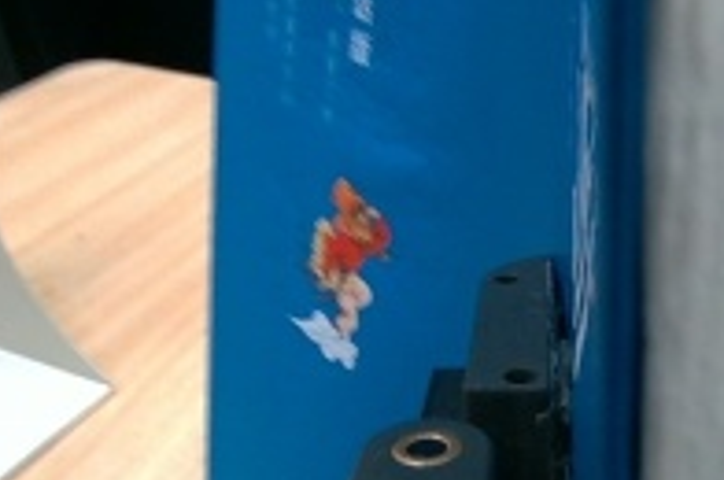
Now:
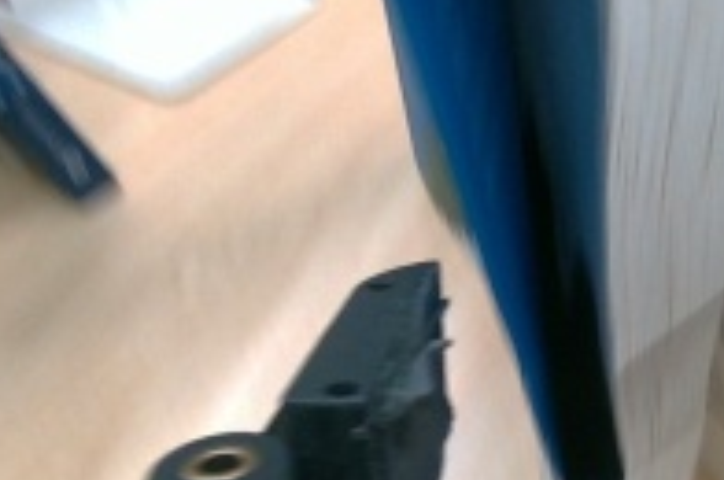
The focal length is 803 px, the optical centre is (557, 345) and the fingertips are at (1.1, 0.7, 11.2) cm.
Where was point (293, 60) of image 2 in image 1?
[74, 466]
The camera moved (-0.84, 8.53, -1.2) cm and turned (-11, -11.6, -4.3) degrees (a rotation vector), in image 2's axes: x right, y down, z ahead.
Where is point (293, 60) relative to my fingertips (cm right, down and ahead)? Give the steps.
In image 1: (74, 466)
Lens distortion: small
Without the rotation = (74, 466) rotated by (11, 11.6, 4.3) degrees = (275, 279)
Parallax in y = 279 - 60 = 219 px
Pixels from centre = 279 - 345 = -66 px
Depth = (focal length * move down - pixels from centre * move ahead) / parallax = (803 * 8.53 - (-66) * (-1.2)) / 219 = (6849.59 - 79.2) / 219 = 6770.39 / 219 = 30.9 cm
Right of the camera = (x - centre x) * depth / focal length = (293 - 557) * 30.9 / 803 = -10.2 cm
Down from the camera = (y - centre y) * depth / focal length = (60 - 345) * 30.9 / 803 = -11.0 cm
Offset = (right, down, depth) - fingertips = (-10.2, -11.0, 30.9) - (1.1, 0.7, 11.2) = (-11.3, -11.7, 19.7) cm
Between the fingers? no
